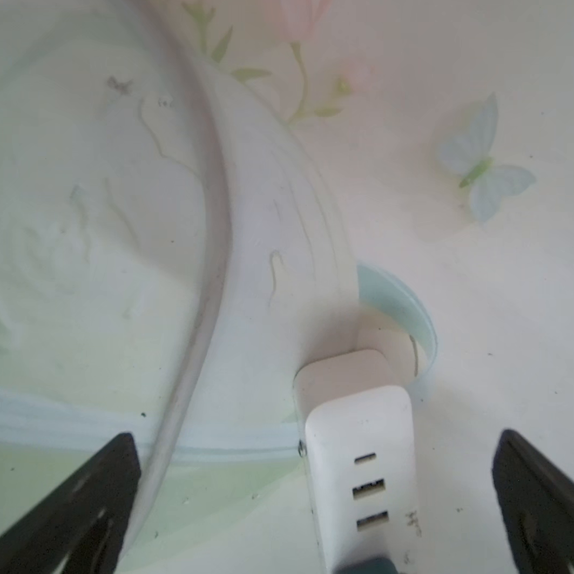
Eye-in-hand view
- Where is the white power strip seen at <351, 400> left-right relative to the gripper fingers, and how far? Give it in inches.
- Approximately 0.4 inches to the right.
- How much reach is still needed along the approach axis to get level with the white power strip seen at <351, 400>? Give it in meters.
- Roughly 0.030 meters.
